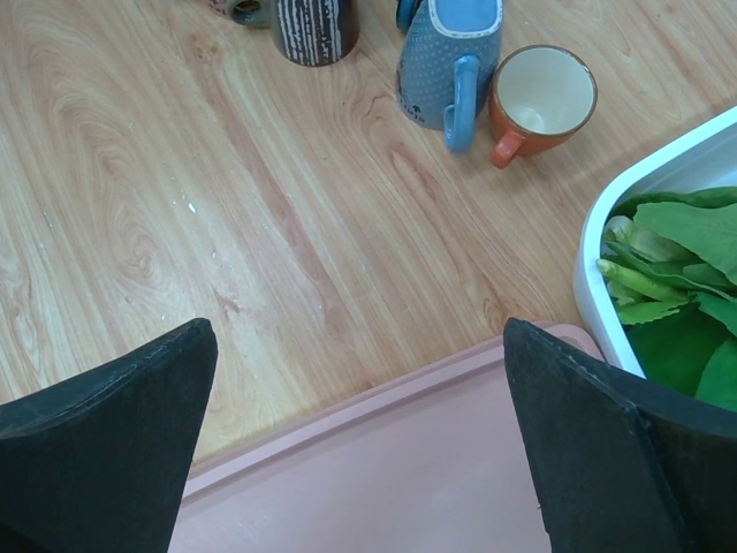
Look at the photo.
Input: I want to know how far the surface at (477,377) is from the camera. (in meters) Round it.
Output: 0.31m
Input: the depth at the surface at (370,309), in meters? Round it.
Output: 0.34m
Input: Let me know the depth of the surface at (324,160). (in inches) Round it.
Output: 14in
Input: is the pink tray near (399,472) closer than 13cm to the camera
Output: No
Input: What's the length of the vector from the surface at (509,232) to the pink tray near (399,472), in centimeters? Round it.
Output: 18cm
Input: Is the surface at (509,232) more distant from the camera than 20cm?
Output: Yes
